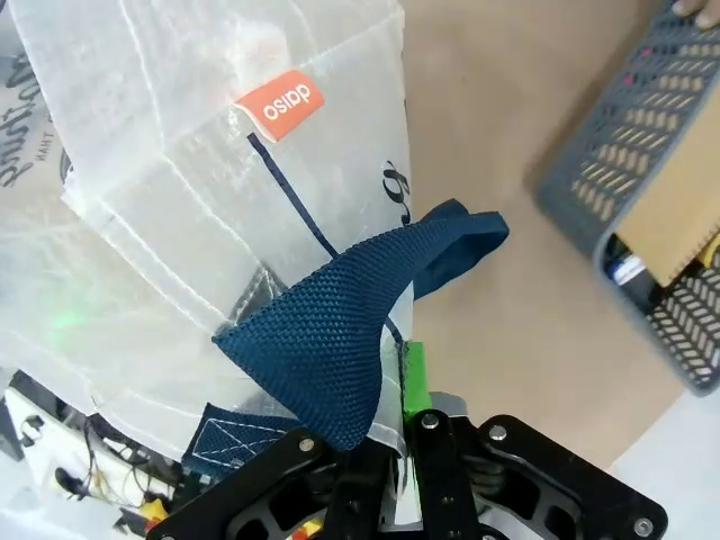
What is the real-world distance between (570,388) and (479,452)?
0.42 metres

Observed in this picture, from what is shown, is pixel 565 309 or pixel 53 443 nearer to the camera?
pixel 565 309

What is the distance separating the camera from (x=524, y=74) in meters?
0.30

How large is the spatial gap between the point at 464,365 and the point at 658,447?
0.37 meters

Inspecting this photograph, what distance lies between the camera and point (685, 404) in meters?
0.43

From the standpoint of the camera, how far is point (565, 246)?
0.37 meters

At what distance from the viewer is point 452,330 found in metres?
0.42

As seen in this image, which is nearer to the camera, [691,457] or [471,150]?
[471,150]

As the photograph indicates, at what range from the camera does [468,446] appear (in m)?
0.10

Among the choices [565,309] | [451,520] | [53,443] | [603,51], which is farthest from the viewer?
[53,443]

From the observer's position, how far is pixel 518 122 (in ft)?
1.06

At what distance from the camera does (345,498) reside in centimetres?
7.9

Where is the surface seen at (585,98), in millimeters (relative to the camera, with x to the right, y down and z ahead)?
(202, -162, 303)

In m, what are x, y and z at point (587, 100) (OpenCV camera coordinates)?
(0.204, -0.160, 0.304)

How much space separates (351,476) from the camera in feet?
0.28

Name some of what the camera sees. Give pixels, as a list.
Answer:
- orange tag (279,106)

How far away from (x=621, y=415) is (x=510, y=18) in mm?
498

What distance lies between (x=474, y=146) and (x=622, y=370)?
0.33 m
